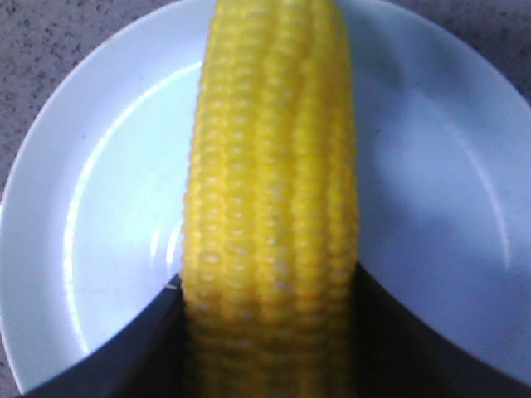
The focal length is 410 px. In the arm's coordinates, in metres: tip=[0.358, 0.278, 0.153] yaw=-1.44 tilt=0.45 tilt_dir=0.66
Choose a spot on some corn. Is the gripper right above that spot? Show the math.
Corn: pixel (270, 227)
Going straight down, the gripper lands at: (273, 301)
Offset right in the image ≈ 0.007 m
Offset up in the image ≈ 0.023 m
Image right, in the arm's axes = (cos(yaw), sin(yaw)) = (cos(-1.44), sin(-1.44)) = (0.130, -0.991)
Image up, in the arm's axes = (-sin(yaw), cos(yaw)) = (0.991, 0.130)
Move = offset right * image right + offset up * image up = 0.007 * (0.130, -0.991) + 0.023 * (0.991, 0.130) = (0.024, -0.004) m
New position = tip + move = (0.358, 0.278) + (0.024, -0.004) = (0.382, 0.274) m
Length of the move = sqrt(0.024^2 + (-0.004)^2) = 0.024 m
Lined up (within 0.02 m)? 0.024 >= 0.02, so no
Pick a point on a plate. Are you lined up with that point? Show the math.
Plate: pixel (91, 236)
Going straight down, the gripper lands at: (273, 301)
Offset right in the image ≈ -0.074 m
Offset up in the image ≈ 0.017 m
Image right, in the arm's axes = (cos(yaw), sin(yaw)) = (cos(-1.44), sin(-1.44)) = (0.130, -0.991)
Image up, in the arm's axes = (-sin(yaw), cos(yaw)) = (0.991, 0.130)
Move = offset right * image right + offset up * image up = -0.074 * (0.130, -0.991) + 0.017 * (0.991, 0.130) = (0.007, 0.076) m
New position = tip + move = (0.358, 0.278) + (0.007, 0.076) = (0.365, 0.354) m
Length of the move = sqrt(0.007^2 + 0.076^2) = 0.076 m
Lined up (within 0.02 m)? 0.076 >= 0.02, so no
